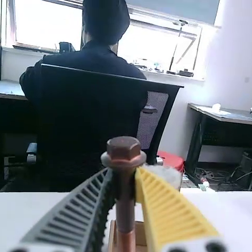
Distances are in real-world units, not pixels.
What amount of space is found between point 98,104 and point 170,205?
658 mm

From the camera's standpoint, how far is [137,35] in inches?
80.82

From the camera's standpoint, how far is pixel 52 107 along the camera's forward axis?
735 mm

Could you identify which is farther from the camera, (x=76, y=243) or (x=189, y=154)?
(x=189, y=154)

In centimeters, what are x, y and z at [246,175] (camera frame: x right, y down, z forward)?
(101.1, 41.4, 195.8)

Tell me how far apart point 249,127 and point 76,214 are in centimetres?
224.4

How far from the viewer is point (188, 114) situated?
216.5 cm

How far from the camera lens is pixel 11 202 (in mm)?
453

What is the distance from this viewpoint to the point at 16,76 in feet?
6.584

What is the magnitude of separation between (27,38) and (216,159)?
6.580ft

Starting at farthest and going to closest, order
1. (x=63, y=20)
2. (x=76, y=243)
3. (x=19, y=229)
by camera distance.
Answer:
1. (x=63, y=20)
2. (x=19, y=229)
3. (x=76, y=243)

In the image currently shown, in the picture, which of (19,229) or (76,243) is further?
(19,229)

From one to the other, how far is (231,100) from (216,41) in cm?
55.2

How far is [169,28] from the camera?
2.053m

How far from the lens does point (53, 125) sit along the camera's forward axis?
77.1 centimetres

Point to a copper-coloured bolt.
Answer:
(124, 158)

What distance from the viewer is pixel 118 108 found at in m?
0.754

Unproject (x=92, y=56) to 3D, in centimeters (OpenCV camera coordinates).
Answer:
(-11.3, -23.0, 79.6)
